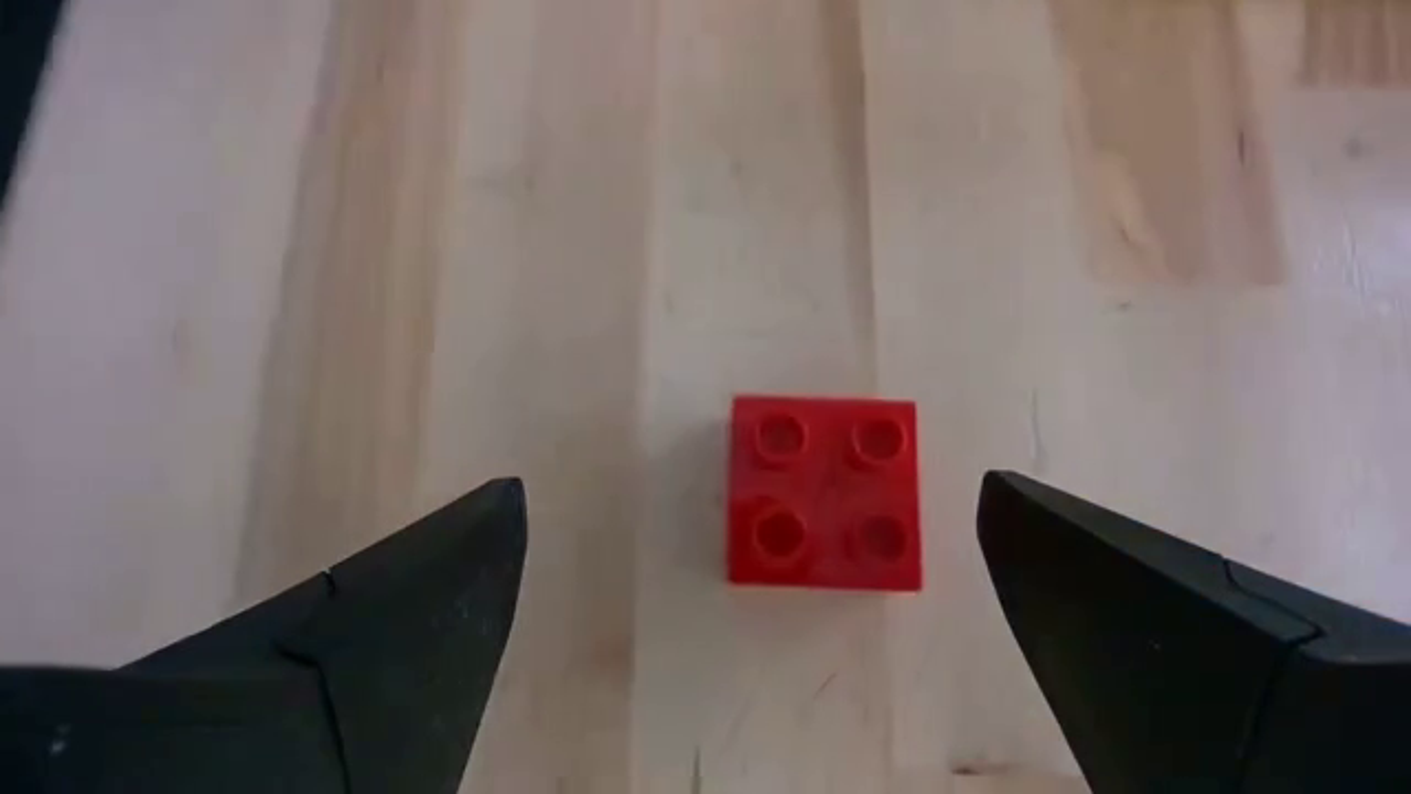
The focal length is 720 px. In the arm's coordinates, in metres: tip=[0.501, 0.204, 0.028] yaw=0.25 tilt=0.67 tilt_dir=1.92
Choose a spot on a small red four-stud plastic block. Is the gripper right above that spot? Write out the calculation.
Small red four-stud plastic block: pixel (825, 514)
Going straight down, the gripper lands at: (770, 523)
Gap right in the picture ≈ 0.009 m
Gap up in the picture ≈ 0.002 m
Picture right, in the arm's axes = (cos(yaw), sin(yaw)) = (cos(0.25), sin(0.25)) = (0.969, 0.247)
Picture up, in the arm's axes = (-sin(yaw), cos(yaw)) = (-0.247, 0.969)
Move = gap right × picture right + gap up × picture up = 0.009 × (0.969, 0.247) + 0.002 × (-0.247, 0.969) = (0.008, 0.004) m
New position = tip + move = (0.501, 0.204) + (0.008, 0.004) = (0.509, 0.208) m
Length of the move = √(0.008² + 0.004²) = 0.009 m
Lined up (within 0.02 m)? 0.009 < 0.02, so yes
